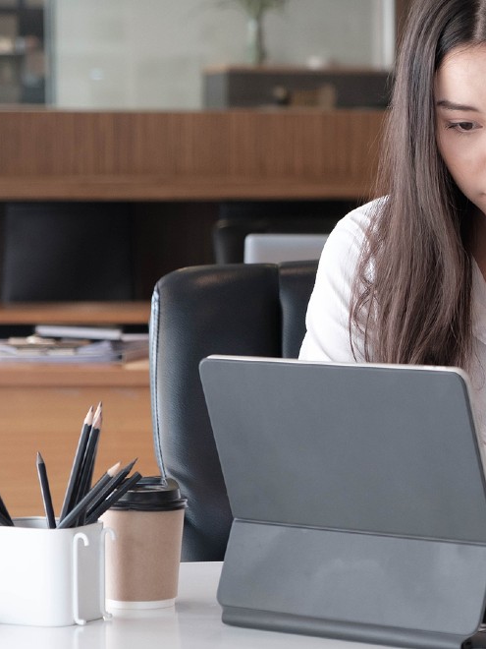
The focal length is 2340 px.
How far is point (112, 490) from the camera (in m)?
1.861
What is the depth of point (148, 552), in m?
1.902
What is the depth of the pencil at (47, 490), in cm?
186.0
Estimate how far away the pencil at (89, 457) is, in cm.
187.1
